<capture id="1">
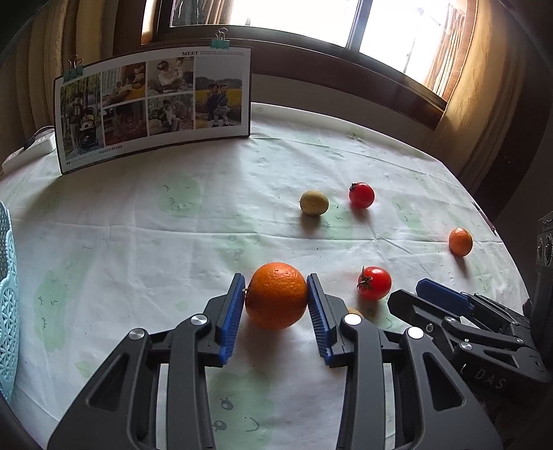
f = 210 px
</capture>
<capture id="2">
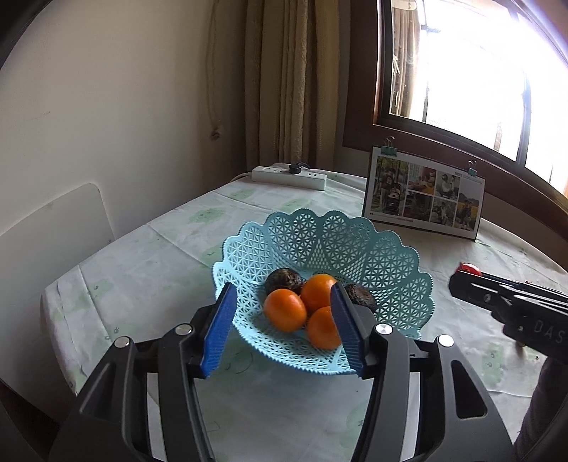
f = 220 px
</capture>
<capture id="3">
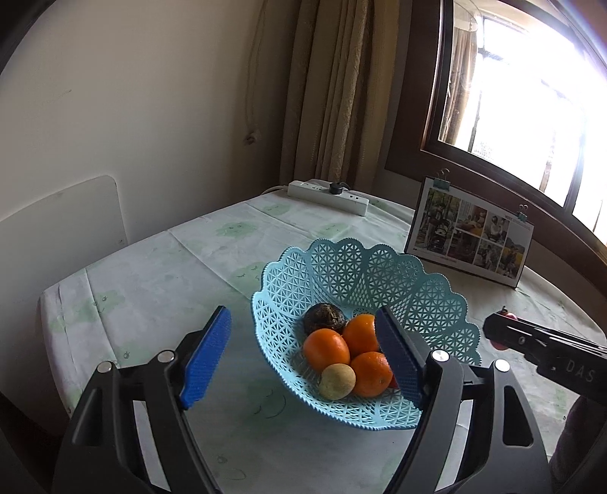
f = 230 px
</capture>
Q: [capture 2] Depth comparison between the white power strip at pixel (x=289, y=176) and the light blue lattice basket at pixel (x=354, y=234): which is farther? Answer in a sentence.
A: Of the white power strip at pixel (x=289, y=176) and the light blue lattice basket at pixel (x=354, y=234), the one with the larger depth is the white power strip.
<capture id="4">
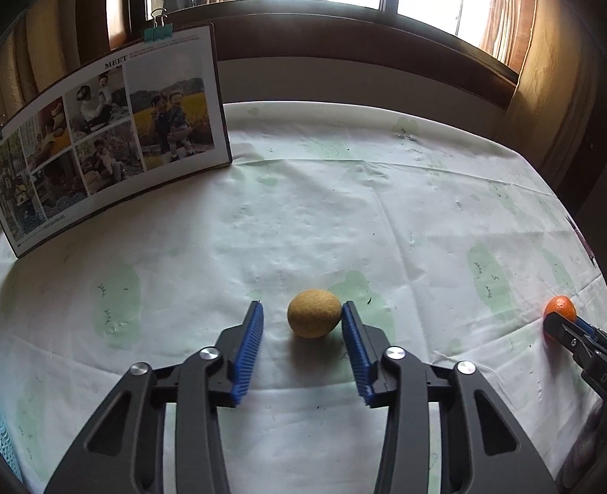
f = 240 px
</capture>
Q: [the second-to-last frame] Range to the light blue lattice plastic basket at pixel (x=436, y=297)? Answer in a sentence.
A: The light blue lattice plastic basket at pixel (x=436, y=297) appears at a camera distance of 229mm.
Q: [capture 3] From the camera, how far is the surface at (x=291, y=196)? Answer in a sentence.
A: The surface at (x=291, y=196) is at a depth of 523mm.
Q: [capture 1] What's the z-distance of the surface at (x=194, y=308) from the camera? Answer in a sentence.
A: By my estimate, the surface at (x=194, y=308) is 122mm from the camera.
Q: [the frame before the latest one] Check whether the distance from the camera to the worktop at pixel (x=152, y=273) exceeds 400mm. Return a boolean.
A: False
